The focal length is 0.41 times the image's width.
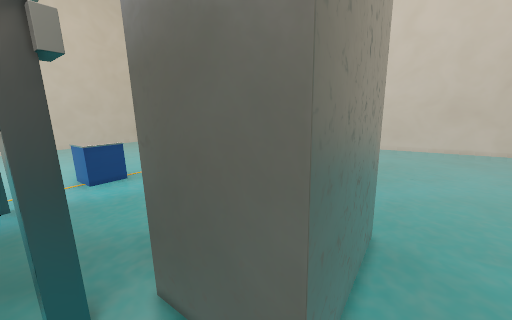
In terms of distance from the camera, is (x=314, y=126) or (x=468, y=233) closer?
(x=314, y=126)

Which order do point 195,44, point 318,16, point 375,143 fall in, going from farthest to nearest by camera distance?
point 375,143 > point 195,44 > point 318,16

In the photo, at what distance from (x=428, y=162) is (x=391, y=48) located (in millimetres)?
1476

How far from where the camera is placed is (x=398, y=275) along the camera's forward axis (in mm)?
663

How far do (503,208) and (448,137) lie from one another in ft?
5.827

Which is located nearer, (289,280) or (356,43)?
(289,280)

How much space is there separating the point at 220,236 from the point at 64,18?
15.673ft

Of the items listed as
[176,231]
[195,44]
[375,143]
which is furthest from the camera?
[375,143]

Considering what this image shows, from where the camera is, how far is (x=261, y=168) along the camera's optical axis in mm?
325

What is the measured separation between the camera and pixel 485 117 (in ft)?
7.598

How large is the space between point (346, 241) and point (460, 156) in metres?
2.740

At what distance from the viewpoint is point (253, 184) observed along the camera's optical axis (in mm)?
339

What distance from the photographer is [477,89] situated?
231.5 cm

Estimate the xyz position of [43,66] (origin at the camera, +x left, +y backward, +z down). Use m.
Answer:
(3.145, -3.289, -1.384)

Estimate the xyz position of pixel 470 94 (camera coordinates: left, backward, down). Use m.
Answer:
(-2.269, -2.351, -0.693)

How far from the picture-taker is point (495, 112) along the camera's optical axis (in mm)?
2268

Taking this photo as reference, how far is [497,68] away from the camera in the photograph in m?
2.208

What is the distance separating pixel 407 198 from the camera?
1.252 metres

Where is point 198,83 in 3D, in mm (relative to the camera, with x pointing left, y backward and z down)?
(96, -371, -128)

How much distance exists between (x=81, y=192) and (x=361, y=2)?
5.865 ft

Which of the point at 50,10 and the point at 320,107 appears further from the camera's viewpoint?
the point at 50,10

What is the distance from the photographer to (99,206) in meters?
1.229

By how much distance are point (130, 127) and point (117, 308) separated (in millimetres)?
4468
